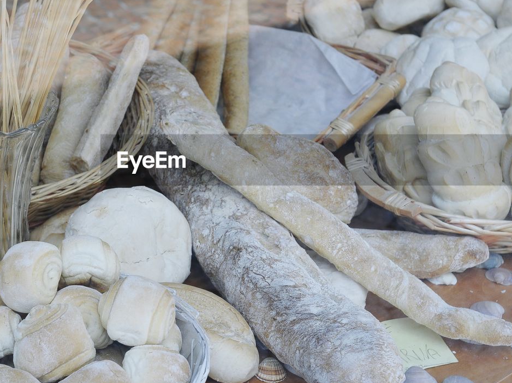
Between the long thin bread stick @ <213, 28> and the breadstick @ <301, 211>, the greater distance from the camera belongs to the long thin bread stick.
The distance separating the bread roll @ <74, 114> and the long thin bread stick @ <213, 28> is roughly one foot.
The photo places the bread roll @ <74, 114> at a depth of four feet.
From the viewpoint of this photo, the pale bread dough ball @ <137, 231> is four feet away.
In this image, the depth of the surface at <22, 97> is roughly four feet.
